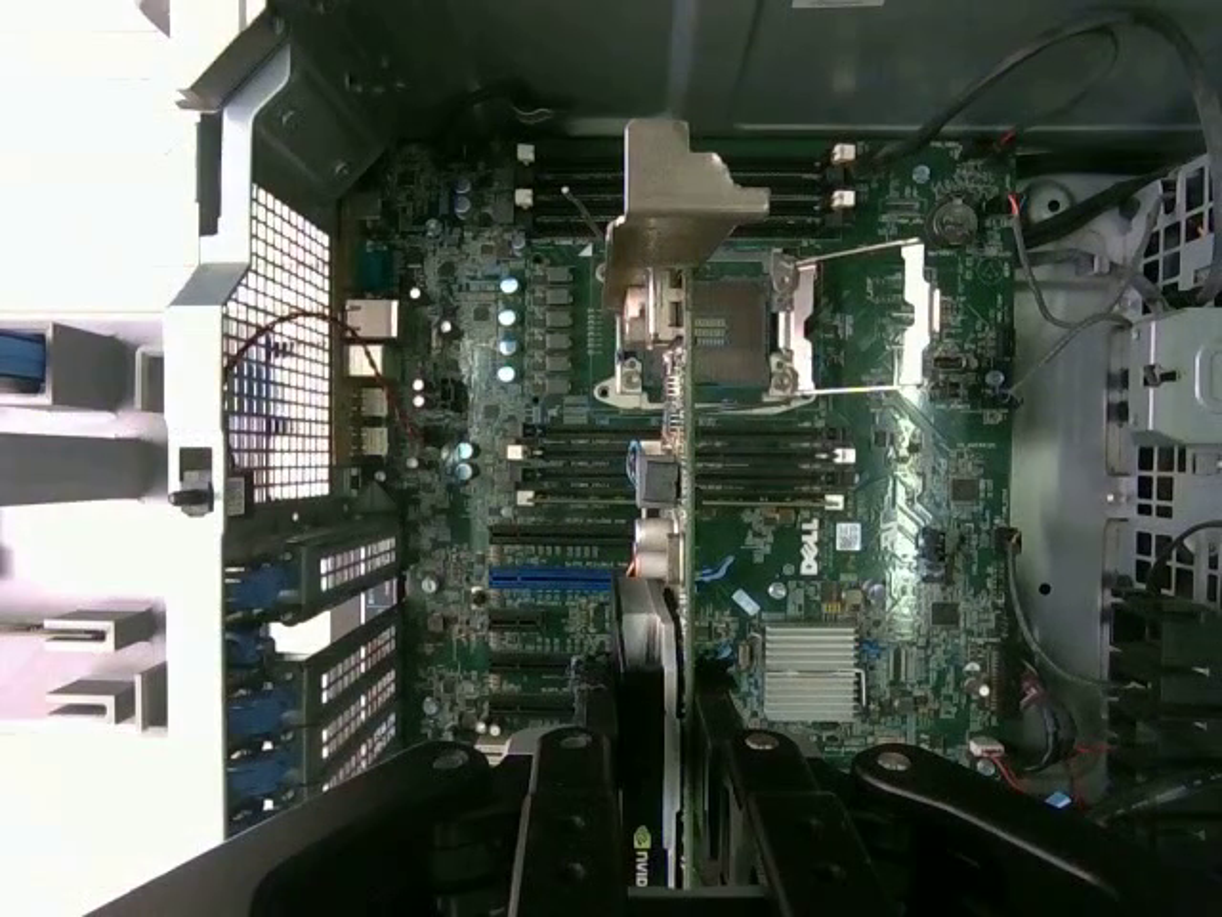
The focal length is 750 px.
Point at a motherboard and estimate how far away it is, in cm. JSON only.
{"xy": [842, 419], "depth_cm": 35.0}
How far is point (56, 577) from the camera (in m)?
0.384
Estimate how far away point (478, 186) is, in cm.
35.7
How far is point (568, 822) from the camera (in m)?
0.084
